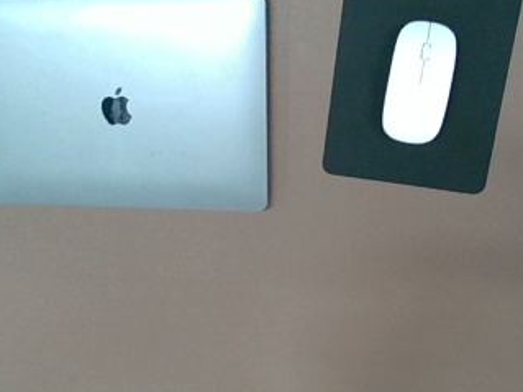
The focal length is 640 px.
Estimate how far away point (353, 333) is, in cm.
69.3
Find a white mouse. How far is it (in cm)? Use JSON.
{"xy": [425, 46], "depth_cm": 58.4}
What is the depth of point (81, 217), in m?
0.68
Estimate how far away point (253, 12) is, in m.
0.60
